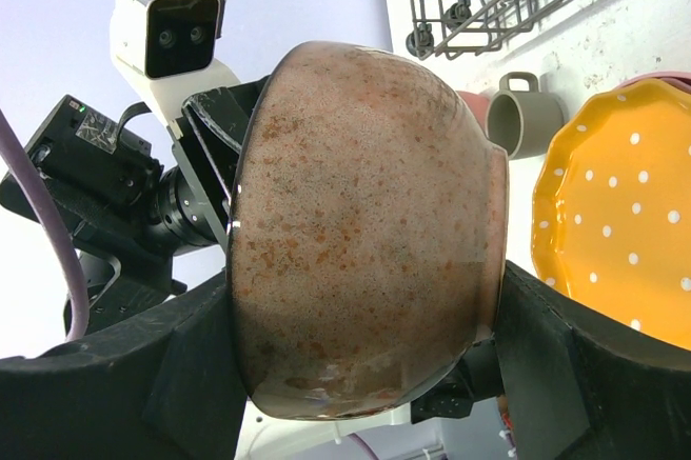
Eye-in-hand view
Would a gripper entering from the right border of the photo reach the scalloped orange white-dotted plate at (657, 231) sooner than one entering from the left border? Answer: yes
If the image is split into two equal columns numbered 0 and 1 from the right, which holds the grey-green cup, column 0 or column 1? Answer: column 0
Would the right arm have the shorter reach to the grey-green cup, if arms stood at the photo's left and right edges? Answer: yes
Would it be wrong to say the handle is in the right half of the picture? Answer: no
